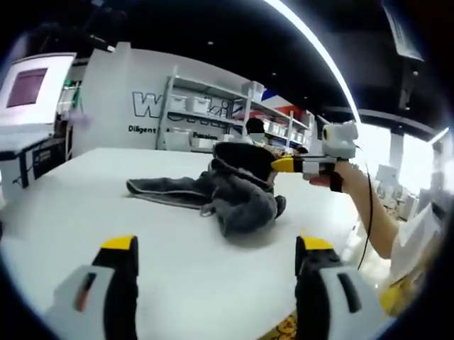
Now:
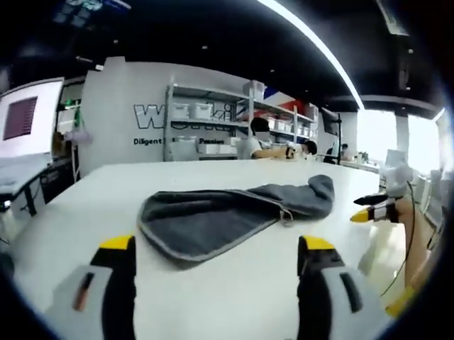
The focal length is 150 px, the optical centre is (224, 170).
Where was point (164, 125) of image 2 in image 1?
[161, 115]
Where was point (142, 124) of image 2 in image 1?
[139, 112]
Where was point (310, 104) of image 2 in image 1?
[307, 111]
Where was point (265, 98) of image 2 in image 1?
[263, 99]
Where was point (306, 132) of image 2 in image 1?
[300, 137]
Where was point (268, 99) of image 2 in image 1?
[266, 101]
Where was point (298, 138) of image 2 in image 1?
[291, 143]
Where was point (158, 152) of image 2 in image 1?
[151, 141]
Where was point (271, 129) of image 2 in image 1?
[265, 131]
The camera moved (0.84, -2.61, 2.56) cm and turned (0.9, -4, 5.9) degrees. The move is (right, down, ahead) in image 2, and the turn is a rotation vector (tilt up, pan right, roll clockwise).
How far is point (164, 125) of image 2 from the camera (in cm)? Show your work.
Same point in image 1: (161, 115)
Lens distortion: too large to triangulate
Depth by eye ≈ 249.3 cm
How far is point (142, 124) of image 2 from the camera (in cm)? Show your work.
Same point in image 1: (139, 112)
Lens distortion: too large to triangulate
Depth by eye ≈ 230.3 cm
